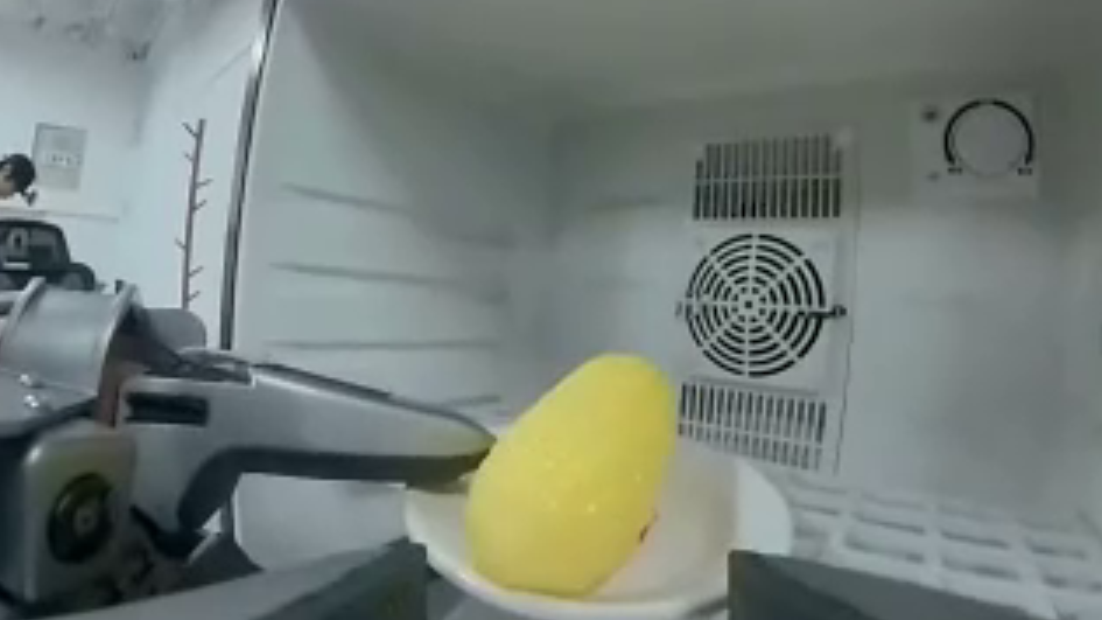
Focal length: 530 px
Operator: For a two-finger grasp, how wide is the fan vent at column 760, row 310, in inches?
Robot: 3.1in.
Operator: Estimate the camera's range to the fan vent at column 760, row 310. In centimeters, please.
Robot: 28.4cm.
